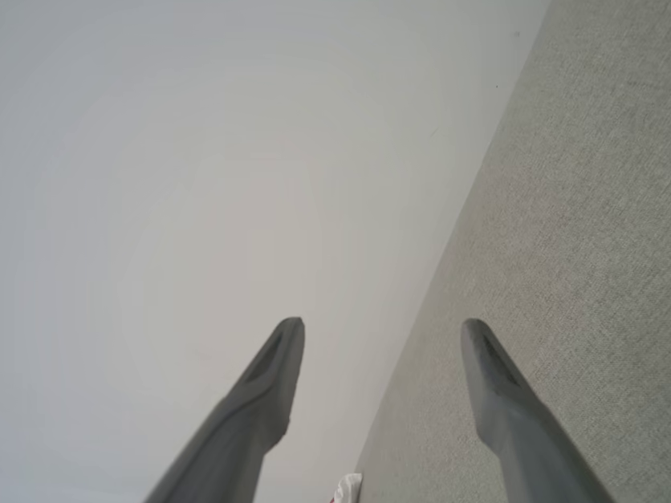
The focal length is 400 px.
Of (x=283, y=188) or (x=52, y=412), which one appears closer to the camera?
(x=283, y=188)

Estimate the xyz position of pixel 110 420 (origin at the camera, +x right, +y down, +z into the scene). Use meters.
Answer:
(-0.468, 0.355, 0.868)

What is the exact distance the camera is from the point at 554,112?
0.250 m

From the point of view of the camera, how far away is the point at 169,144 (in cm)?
59.0

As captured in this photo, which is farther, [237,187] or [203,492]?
[237,187]

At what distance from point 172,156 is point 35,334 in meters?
0.451

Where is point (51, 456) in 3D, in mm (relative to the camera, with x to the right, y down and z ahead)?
(-635, 460, 931)

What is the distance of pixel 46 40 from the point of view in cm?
53.2

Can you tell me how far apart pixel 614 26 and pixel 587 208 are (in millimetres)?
110

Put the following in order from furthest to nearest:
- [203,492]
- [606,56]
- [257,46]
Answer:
[257,46] > [606,56] > [203,492]

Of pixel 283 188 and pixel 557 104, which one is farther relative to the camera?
pixel 283 188

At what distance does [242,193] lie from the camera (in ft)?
2.039

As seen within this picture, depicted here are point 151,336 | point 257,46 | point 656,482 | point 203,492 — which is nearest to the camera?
point 203,492

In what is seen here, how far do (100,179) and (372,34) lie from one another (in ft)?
1.441

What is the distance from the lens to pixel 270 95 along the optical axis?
1.811ft

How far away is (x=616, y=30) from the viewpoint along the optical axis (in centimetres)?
20.7

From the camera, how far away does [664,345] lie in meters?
0.136

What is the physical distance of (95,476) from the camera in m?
0.962

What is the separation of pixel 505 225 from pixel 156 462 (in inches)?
38.04

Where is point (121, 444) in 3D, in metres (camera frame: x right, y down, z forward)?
(-0.464, 0.420, 0.899)

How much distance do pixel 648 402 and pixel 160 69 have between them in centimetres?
60.8

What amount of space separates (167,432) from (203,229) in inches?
19.78

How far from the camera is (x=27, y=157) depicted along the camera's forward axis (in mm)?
606
